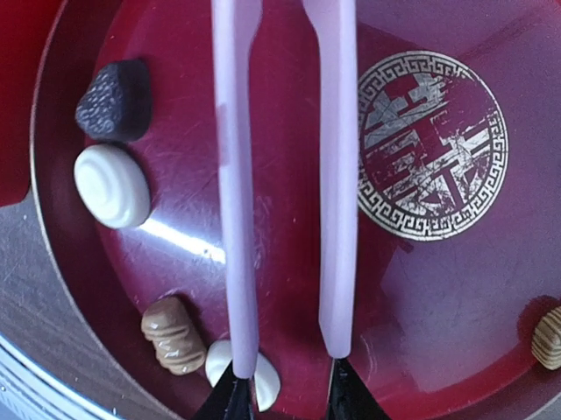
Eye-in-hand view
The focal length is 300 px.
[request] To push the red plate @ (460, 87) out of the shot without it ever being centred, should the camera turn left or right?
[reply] left
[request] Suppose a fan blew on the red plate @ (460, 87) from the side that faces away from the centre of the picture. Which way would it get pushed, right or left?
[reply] left
